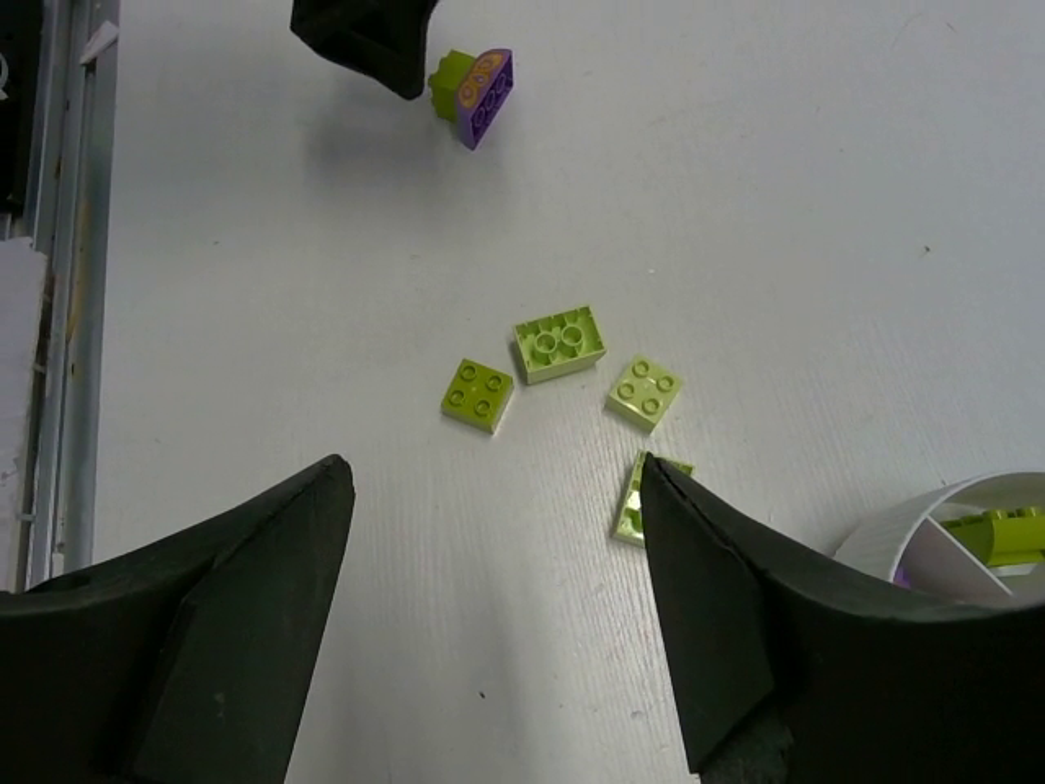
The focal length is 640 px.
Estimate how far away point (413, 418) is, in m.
0.38
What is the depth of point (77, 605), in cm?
6.3
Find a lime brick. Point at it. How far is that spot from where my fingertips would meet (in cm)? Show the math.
Where the fingertips would meet: pixel (495, 473), depth ~ 14.9 cm
Lime brick: pixel (1004, 531), depth ~ 28.1 cm
Forward = object depth - fingertip depth = 28.1 - 14.9 = 13.2 cm
Right of the fingertips ~ 22.0 cm
Down from the fingertips ~ 4.1 cm
Straight-line distance = sqrt(forward**2 + right**2 + down**2) = sqrt(13.2**2 + 22.0**2 + 4.1**2) = 26.0 cm
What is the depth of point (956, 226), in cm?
41.4
